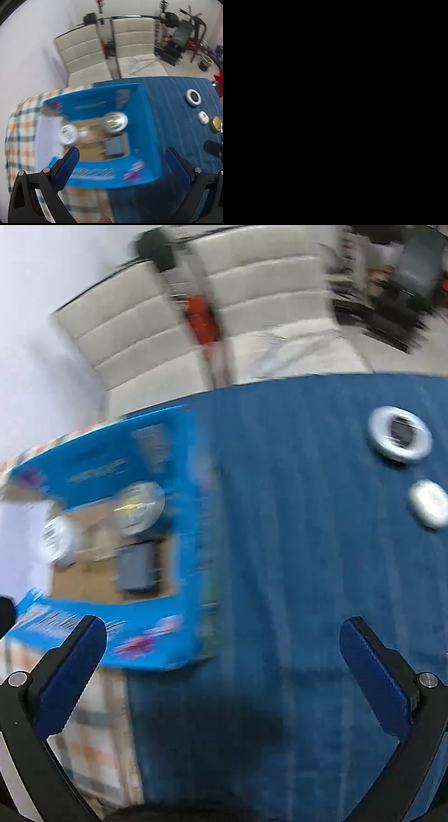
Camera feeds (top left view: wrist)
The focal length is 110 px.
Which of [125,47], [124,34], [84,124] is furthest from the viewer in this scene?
[125,47]

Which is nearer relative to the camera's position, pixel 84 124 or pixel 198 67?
pixel 84 124

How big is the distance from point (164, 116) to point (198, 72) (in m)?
1.771

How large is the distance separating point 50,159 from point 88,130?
0.176 meters

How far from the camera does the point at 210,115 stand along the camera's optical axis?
0.298 meters

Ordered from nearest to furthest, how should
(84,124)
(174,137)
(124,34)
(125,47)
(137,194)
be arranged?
(137,194)
(174,137)
(84,124)
(124,34)
(125,47)

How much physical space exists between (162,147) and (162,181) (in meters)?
0.112

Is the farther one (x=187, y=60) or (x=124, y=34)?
(x=187, y=60)

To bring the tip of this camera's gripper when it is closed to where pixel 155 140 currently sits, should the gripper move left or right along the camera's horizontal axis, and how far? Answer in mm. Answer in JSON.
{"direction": "right", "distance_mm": 84}

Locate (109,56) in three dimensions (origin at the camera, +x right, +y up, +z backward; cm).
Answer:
(-5.9, 92.6, -159.3)

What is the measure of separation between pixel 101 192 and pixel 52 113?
0.313 m

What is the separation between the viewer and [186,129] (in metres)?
0.297

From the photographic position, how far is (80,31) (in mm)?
663

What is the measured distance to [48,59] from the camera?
799 millimetres

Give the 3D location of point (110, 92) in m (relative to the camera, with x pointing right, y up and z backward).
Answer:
(-0.003, 0.053, -0.289)

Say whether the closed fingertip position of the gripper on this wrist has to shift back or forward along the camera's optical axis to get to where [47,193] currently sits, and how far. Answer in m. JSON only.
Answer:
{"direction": "back", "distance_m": 0.086}

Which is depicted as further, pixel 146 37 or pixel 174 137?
pixel 146 37

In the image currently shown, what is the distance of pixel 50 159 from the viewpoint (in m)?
0.286

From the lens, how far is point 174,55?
49.02 inches

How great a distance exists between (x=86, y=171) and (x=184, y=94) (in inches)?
17.90

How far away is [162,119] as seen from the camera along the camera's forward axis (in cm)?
32.7

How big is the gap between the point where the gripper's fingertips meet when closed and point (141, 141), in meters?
0.144

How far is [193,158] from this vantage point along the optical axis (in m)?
0.249

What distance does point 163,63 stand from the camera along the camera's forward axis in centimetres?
142.9

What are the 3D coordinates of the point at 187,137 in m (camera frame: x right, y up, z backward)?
(0.261, -0.089, -0.284)

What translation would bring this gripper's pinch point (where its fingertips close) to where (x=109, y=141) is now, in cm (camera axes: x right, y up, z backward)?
(-1.8, -4.4, -16.5)

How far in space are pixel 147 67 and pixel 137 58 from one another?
0.157m
